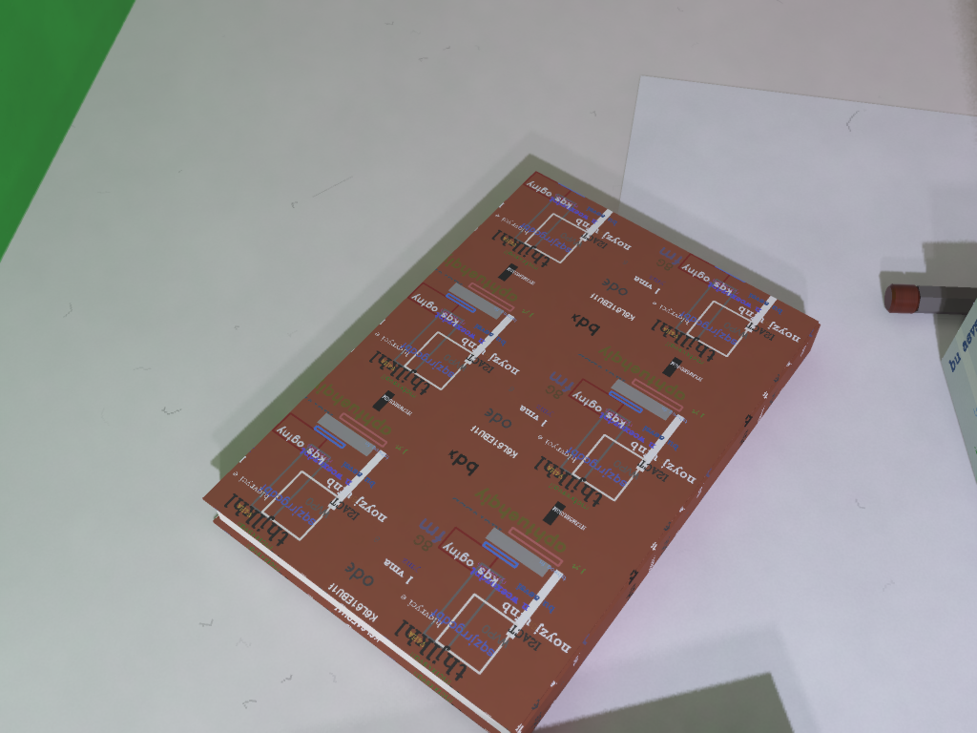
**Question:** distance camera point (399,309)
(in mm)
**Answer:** 389 millimetres.

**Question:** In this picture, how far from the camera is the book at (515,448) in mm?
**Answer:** 357 millimetres.

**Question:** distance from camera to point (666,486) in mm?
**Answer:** 348 millimetres.

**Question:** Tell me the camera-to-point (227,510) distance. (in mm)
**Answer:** 344 millimetres.

